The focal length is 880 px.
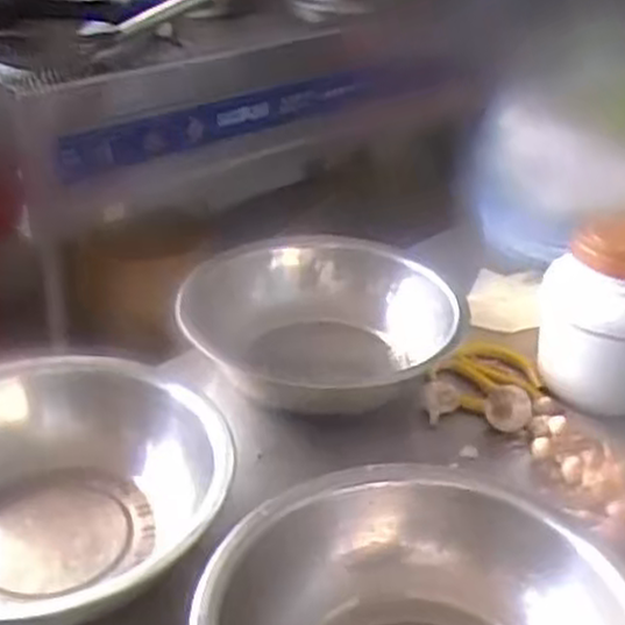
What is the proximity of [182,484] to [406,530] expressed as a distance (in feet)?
0.583

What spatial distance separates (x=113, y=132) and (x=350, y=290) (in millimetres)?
970

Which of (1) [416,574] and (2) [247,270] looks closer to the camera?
(1) [416,574]

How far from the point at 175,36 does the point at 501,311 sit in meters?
1.215

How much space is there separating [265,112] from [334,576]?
1.532 metres

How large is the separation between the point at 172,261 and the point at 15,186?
0.546 meters

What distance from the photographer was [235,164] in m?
2.139

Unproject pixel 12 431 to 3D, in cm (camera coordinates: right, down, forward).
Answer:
(-24.2, 9.6, 71.1)

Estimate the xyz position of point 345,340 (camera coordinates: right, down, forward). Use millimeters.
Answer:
(34, 29, 930)

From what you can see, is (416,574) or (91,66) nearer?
(416,574)

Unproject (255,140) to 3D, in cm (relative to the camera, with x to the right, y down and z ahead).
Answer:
(-13.3, -40.1, 206.4)

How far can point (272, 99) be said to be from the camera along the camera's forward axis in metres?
2.022

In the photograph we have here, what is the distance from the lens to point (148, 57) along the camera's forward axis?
70.94 inches

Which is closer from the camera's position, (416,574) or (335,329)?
(416,574)

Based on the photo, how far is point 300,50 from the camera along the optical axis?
2101 mm

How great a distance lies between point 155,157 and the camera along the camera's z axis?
186.6cm

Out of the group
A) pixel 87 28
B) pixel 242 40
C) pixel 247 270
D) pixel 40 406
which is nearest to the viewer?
pixel 40 406

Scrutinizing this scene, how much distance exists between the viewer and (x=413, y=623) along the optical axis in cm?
63.2

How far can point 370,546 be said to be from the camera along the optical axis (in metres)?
0.633

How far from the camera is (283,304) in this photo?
93.6 cm

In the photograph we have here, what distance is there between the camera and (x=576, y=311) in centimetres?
81.0

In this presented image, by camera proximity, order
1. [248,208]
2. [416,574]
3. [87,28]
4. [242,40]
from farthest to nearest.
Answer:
1. [248,208]
2. [242,40]
3. [87,28]
4. [416,574]

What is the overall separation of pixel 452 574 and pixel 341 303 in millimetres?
385
